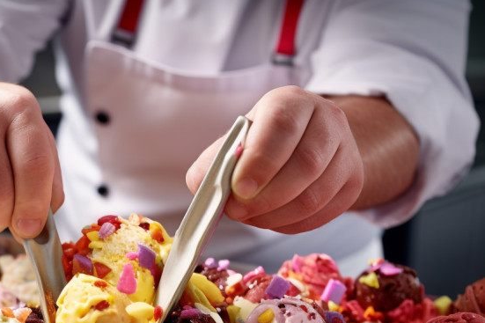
What is the Euclidean distance between the yellow ice cream scoop at (95, 313) and the gelato spatula at (199, 222) (centimetres)? Roughly is fine. Just the number.
9
So how far away from us is the gelato spatula at (199, 222) in this picture (centimetres)? Roughly is fine. Just the number.
68
